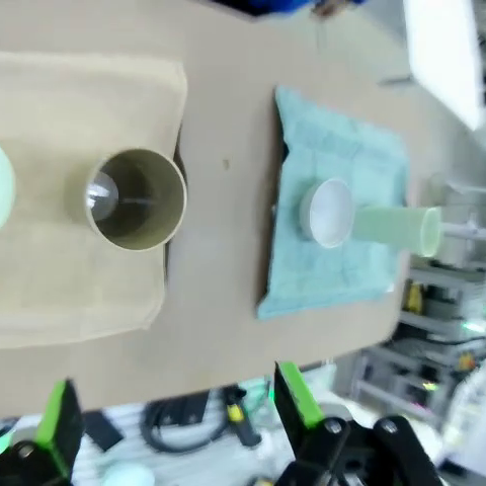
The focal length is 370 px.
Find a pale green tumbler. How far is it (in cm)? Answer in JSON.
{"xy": [405, 228], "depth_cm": 59.4}
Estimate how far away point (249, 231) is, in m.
0.564
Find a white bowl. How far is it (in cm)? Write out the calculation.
Position in the image: (327, 212)
Edges: (327, 180), (327, 247)
Size in the image = 247 − 180 = 67 px
True size ≈ 11.4 cm
Distance = focal length × true size / size in the image = 370 × 11.4 / 67 = 63.0 cm
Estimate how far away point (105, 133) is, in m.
0.418
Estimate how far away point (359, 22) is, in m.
1.901
